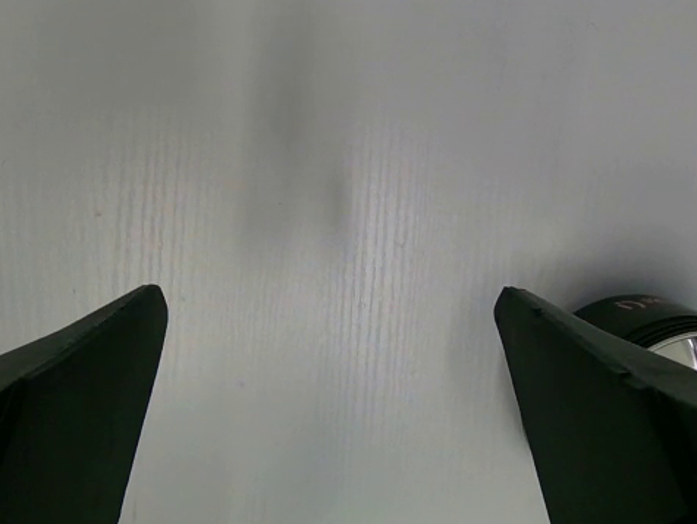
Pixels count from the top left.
Does the camera see the surface at (203, 210) from a shorter distance than the surface at (423, 468)? (Y/N)
Answer: Y.
Does the camera see the surface at (292, 323) from a shorter distance than the surface at (128, 433)? (Y/N)
Answer: N.
distance camera the surface at (135, 482)
(in metres) Leave out the unit.
Answer: 0.299
